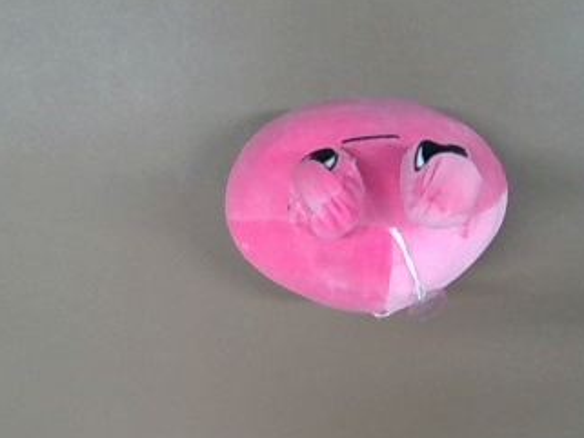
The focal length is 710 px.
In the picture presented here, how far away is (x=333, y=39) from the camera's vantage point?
54.9 centimetres

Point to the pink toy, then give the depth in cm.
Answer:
(368, 208), 42.0 cm

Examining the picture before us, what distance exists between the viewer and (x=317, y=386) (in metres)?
0.59

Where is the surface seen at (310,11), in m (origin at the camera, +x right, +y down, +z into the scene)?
(0.013, -0.154, 0.546)

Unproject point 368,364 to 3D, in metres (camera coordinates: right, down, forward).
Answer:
(0.064, 0.123, 0.588)

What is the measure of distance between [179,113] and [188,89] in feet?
0.06

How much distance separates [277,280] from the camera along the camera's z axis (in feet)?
1.62

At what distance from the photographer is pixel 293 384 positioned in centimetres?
59.2

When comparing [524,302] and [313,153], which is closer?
[313,153]

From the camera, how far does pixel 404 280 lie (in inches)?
17.40

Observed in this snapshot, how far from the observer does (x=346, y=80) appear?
1.815 ft

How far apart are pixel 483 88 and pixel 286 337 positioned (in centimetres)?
25.1

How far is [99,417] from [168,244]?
0.17m

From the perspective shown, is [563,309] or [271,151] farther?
[563,309]

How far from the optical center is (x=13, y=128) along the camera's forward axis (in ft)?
1.85

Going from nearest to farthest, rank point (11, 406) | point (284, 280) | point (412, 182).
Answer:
1. point (412, 182)
2. point (284, 280)
3. point (11, 406)

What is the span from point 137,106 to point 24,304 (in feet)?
0.63

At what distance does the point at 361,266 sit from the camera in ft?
1.43
